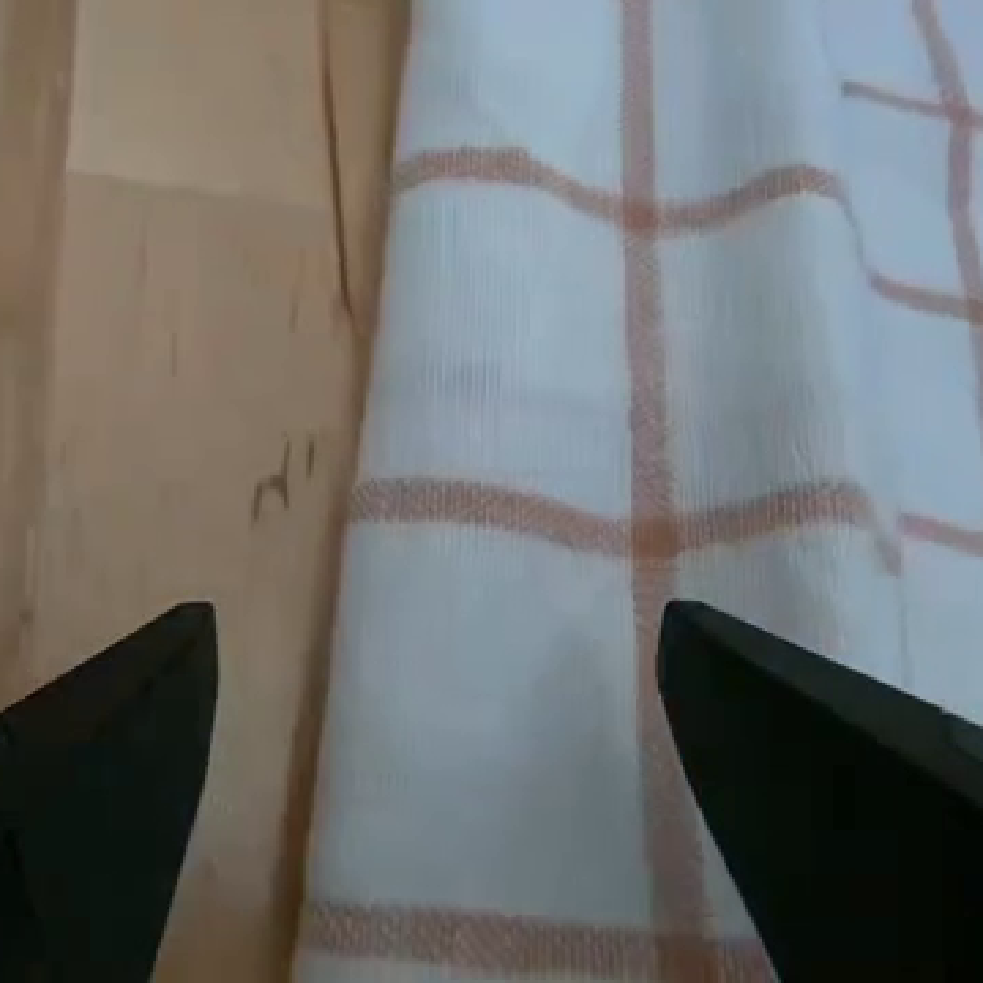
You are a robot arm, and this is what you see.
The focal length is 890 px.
Is the towel @ column 765, row 386 beyond where the jaws end up after a 7 centimetres advance along their pointing direction?
no
In this wrist-cam shot, is the towel @ column 765, row 386 on the left or the right side of the fingers?
right
For the gripper to line up with the towel @ column 765, row 386, what vertical move in the end effector's frame is needed? Use centimeters. Digits only. Use signs: + is up.
+2.0
